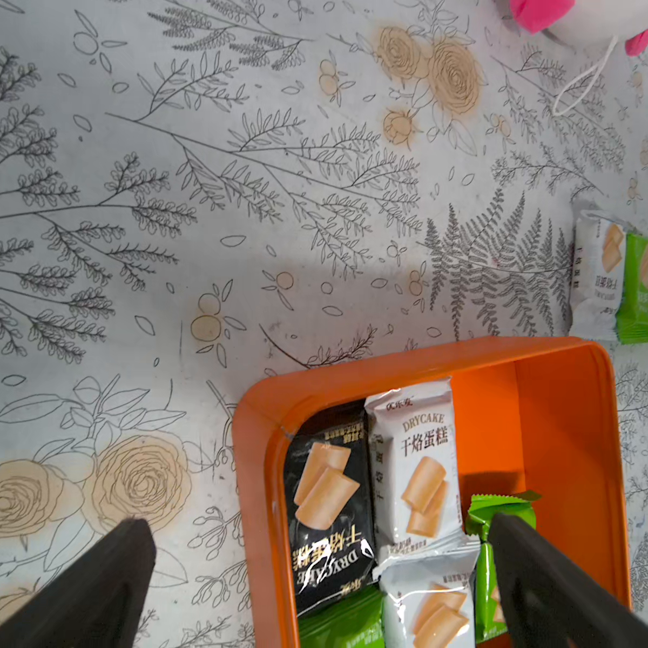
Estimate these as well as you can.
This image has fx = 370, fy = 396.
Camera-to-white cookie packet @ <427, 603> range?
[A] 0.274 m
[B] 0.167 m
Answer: B
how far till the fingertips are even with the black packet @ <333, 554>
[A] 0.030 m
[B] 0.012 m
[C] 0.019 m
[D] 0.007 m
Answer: A
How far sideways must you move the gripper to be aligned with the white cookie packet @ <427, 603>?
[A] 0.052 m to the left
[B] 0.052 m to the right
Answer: B
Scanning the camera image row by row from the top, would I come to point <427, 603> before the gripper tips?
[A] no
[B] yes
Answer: A
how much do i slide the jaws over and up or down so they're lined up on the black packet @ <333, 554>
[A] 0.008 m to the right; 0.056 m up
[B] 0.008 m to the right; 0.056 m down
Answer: B
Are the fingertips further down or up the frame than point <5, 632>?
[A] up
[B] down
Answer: A
